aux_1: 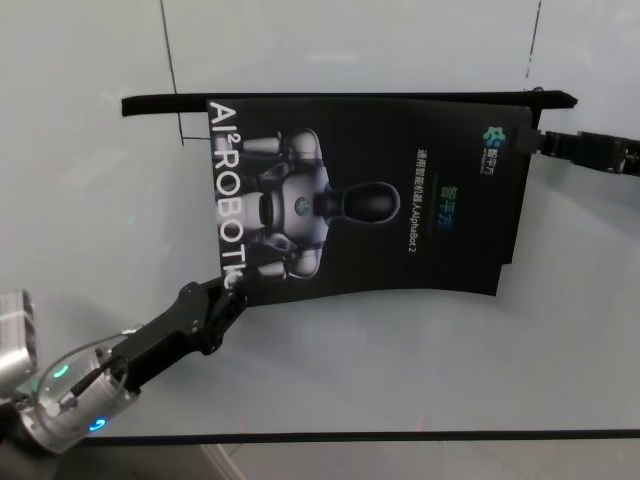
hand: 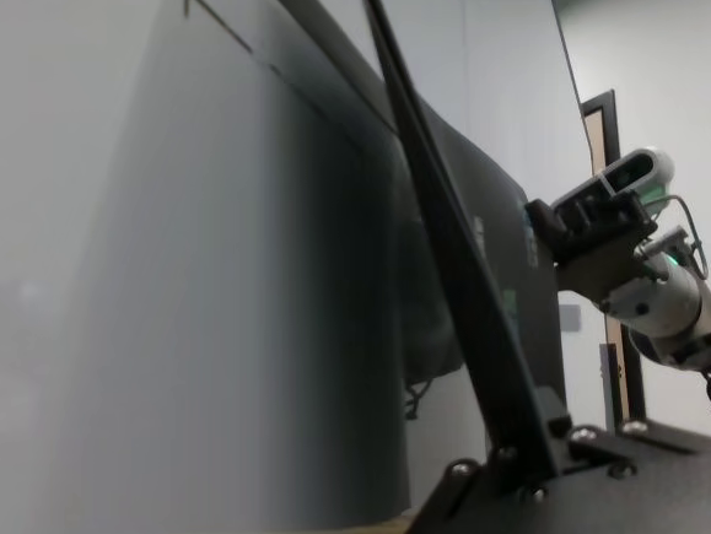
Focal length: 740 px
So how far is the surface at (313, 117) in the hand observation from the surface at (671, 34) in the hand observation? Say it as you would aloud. two hundred forty-three centimetres
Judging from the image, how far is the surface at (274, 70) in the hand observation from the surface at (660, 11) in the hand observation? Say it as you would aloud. two hundred fifty centimetres
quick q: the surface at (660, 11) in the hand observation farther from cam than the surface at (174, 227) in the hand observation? yes
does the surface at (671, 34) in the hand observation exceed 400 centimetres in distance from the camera no
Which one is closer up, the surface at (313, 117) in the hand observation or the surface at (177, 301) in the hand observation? the surface at (177, 301) in the hand observation
